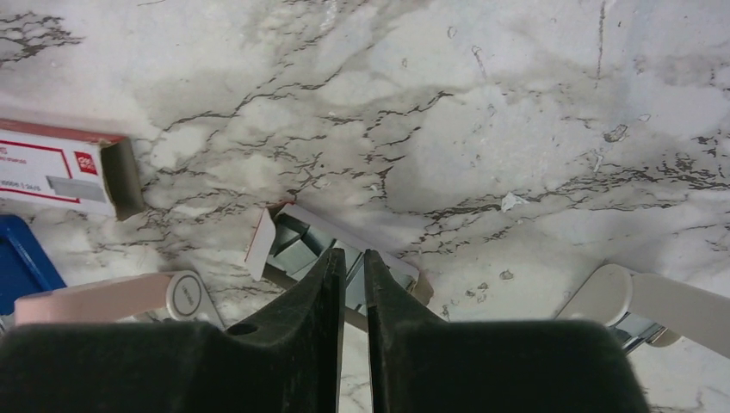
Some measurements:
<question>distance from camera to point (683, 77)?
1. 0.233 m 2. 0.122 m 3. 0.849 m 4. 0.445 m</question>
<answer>2. 0.122 m</answer>
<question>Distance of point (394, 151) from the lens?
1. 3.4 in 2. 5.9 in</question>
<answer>2. 5.9 in</answer>
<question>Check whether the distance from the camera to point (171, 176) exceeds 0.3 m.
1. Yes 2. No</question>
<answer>2. No</answer>
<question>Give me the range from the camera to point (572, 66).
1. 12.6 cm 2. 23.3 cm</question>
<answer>1. 12.6 cm</answer>
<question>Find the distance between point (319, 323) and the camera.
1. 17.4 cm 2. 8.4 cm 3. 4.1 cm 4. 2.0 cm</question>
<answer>2. 8.4 cm</answer>
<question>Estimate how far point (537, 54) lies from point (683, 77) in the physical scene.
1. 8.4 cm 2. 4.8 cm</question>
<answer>2. 4.8 cm</answer>
